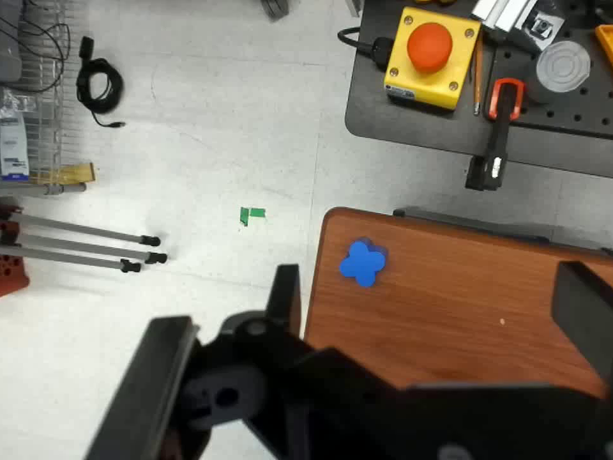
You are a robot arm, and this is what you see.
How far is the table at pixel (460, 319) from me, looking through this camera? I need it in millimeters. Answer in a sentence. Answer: Measured from the camera, the table at pixel (460, 319) is 460 mm away.
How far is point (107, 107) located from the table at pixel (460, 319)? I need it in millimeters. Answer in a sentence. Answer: As the crow flies, point (107, 107) to the table at pixel (460, 319) is 1245 mm.
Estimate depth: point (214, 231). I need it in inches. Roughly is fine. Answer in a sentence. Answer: Looking through the camera, point (214, 231) is about 54 in away.
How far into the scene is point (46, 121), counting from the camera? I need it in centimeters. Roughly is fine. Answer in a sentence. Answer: From the lens, point (46, 121) is about 133 cm away.
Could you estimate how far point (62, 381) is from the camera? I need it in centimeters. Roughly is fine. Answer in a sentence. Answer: From the lens, point (62, 381) is about 155 cm away.
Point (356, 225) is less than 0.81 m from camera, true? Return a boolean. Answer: true
